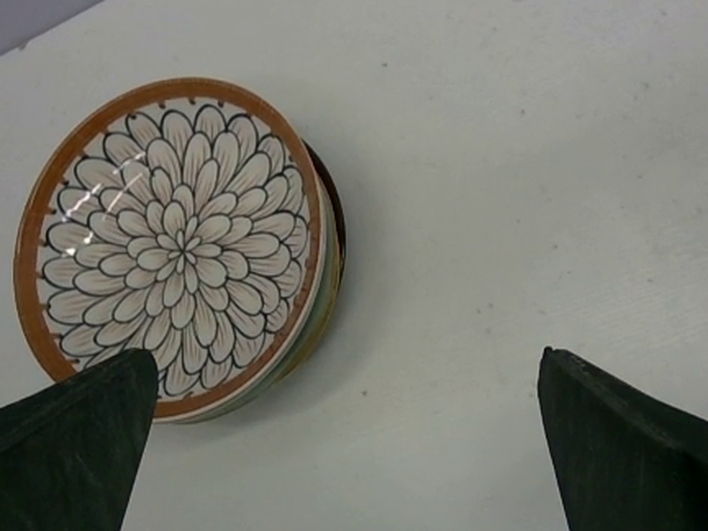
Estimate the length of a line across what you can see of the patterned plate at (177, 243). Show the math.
Real span ≈ 20.6 cm
Edges: (32, 188), (332, 306)
Span in pixels = √((332 - 32)² + (306 - 188)²) = 322 px
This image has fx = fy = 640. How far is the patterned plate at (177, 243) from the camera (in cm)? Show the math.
Distance from the camera = focal length × real span / span in pixels = 640 × 20.6 / 322 = 40.9 cm
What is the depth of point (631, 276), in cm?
36.9
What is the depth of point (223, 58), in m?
0.475
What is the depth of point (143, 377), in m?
0.144
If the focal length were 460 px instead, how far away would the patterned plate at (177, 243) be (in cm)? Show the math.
Distance from the camera = focal length × real span / span in pixels = 460 × 20.6 / 322 = 29.4 cm
